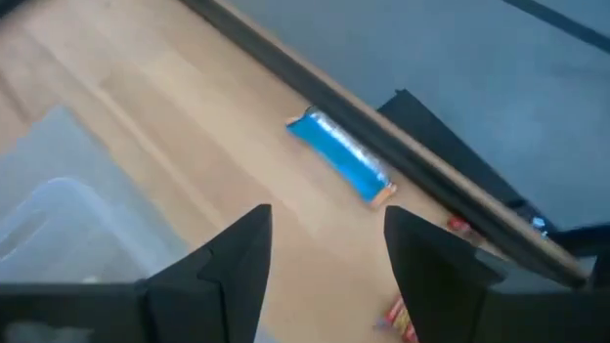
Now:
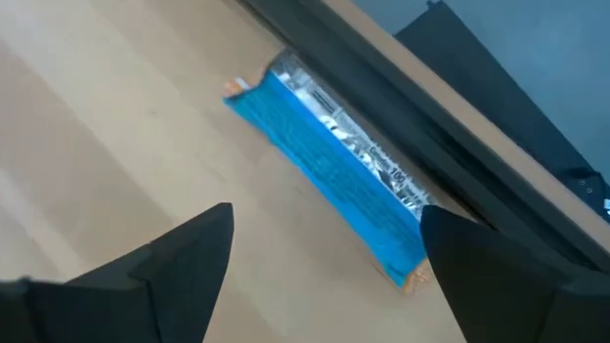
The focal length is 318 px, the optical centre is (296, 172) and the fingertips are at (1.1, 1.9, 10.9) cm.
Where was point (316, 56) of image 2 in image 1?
[327, 107]
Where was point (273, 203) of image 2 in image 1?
[307, 172]
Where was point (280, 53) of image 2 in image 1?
[311, 105]
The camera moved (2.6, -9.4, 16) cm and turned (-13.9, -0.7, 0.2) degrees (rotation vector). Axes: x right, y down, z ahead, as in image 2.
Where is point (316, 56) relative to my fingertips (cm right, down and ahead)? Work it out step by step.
In image 1: (327, 107)
Lens distortion: small
With the camera's turn undone = (327, 107) rotated by (13.9, 0.7, -0.2) degrees = (333, 20)
Disparity in y = 20 - 56 = -36 px
Pixels from centre = 20 - 172 = -152 px
Depth = (focal length × move down - pixels from centre × move ahead) / disparity = (318 × (-9.4) - (-152) × 16) / (-36) = (-2989.2 - (-2432)) / (-36) = -557.2 / (-36) = 15.5 cm
Right of the camera = (x - centre x) × depth / focal length = (316 - 296) × 15.5 / 318 = 1.0 cm
Down from the camera = (y - centre y) × depth / focal length = (56 - 172) × 15.5 / 318 = -5.7 cm
Offset = (right, down, depth) - fingertips = (1.0, -5.7, 15.5) - (1.1, 1.9, 10.9) = (-0.1, -7.6, 4.6) cm
Between the fingers? no
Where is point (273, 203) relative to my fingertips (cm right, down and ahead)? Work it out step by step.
In image 1: (307, 172)
Lens distortion: small
With the camera's turn undone = (307, 172) rotated by (13.9, 0.7, -0.2) degrees = (311, 93)
Disparity in y = 93 - 203 = -110 px
Pixels from centre = 93 - 172 = -79 px
Depth = (focal length × move down - pixels from centre × move ahead) / disparity = (318 × (-9.4) - (-79) × 16) / (-110) = (-2989.2 - (-1264)) / (-110) = -1725.2 / (-110) = 15.7 cm
Right of the camera = (x - centre x) × depth / focal length = (273 - 296) × 15.7 / 318 = -1.1 cm
Down from the camera = (y - centre y) × depth / focal length = (203 - 172) × 15.7 / 318 = 1.5 cm
Offset = (right, down, depth) - fingertips = (-1.1, 1.5, 15.7) - (1.1, 1.9, 10.9) = (-2.2, -0.4, 4.8) cm
Between the fingers? no
